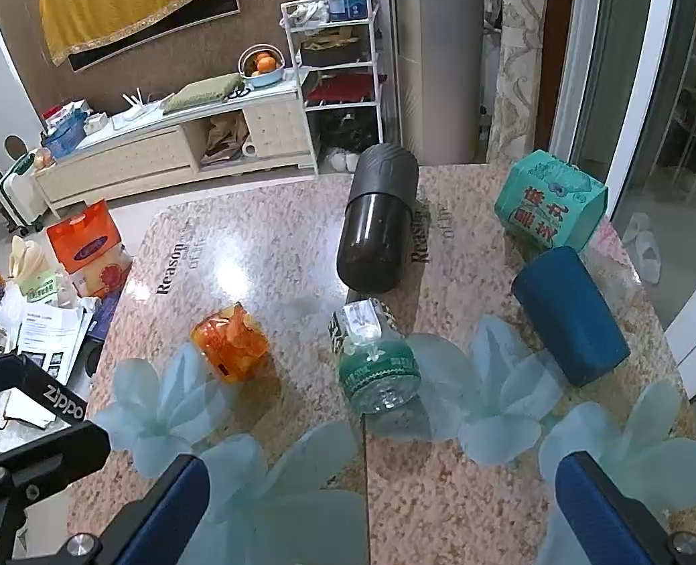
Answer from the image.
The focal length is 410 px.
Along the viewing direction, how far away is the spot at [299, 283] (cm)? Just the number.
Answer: 45.9
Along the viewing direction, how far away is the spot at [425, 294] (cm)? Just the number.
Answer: 42.3
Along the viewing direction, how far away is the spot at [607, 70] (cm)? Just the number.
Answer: 118.5
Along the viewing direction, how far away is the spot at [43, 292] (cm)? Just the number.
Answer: 93.3
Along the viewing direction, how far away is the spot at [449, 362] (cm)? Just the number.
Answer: 36.9
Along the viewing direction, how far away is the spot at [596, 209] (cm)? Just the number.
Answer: 38.0
